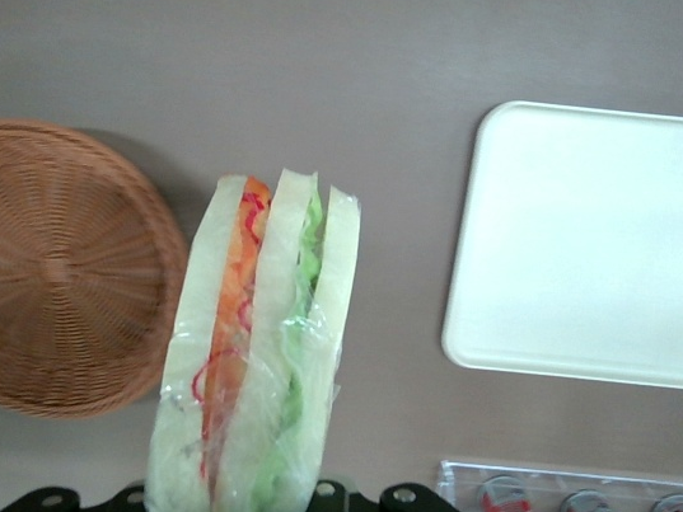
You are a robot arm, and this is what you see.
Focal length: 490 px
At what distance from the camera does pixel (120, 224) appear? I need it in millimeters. 470 millimeters
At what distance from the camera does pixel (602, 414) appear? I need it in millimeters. 541 millimeters
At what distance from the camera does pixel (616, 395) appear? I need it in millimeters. 535 millimeters
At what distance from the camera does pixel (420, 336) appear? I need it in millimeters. 519 millimeters
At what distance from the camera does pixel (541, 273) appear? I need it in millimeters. 498 millimeters
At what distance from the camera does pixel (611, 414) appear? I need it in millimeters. 541 millimeters
